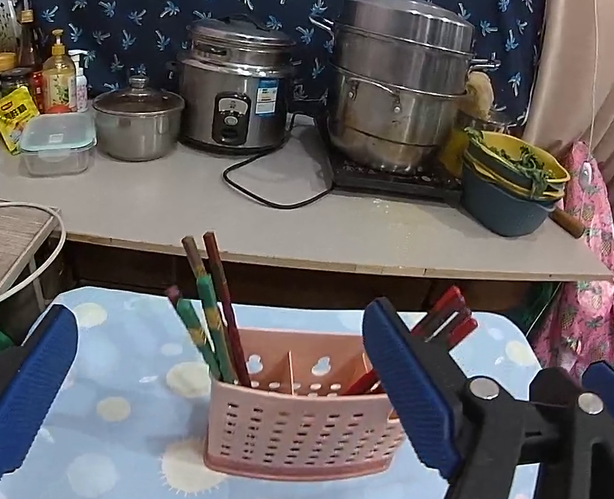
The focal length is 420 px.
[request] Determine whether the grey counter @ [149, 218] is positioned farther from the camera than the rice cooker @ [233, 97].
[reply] No
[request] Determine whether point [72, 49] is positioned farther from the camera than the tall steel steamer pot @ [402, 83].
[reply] Yes
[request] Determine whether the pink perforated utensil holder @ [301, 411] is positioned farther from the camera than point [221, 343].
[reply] Yes
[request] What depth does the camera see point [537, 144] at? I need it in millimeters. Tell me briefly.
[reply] In camera coordinates, point [537, 144] has a depth of 1029 mm.
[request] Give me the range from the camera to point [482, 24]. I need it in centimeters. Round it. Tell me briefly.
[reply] Seen from the camera, point [482, 24] lies at a depth of 94 cm.
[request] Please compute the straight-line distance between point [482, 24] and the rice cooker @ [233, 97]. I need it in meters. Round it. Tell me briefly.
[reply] Point [482, 24] and the rice cooker @ [233, 97] sit about 0.73 m from each other.
